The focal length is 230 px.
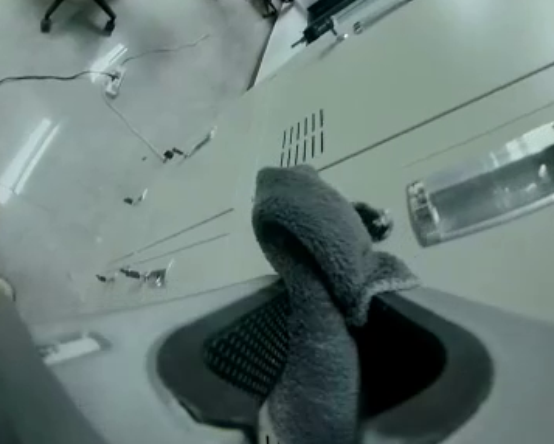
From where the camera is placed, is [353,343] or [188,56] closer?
[353,343]

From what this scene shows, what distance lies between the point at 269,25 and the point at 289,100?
125.60 inches

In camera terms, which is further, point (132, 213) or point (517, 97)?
point (132, 213)

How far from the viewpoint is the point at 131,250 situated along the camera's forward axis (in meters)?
0.62

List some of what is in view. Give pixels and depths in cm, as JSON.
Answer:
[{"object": "cloth", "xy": [304, 272], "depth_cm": 9.7}]

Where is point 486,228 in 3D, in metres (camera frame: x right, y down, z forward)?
(0.105, 0.010, 0.092)

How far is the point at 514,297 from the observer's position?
0.08m

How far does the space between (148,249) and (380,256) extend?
514mm

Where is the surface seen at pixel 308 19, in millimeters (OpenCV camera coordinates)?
(326, -2879, 2533)

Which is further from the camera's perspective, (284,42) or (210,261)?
(284,42)

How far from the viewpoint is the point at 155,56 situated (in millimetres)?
1227

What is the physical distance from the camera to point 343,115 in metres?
0.20

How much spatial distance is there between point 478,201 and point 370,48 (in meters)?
0.22

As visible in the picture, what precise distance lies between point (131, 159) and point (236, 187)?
104.6cm

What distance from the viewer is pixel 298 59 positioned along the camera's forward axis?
33.2 centimetres

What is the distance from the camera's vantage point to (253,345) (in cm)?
8.4

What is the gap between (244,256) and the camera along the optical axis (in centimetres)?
23.7

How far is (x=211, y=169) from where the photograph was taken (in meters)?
0.39
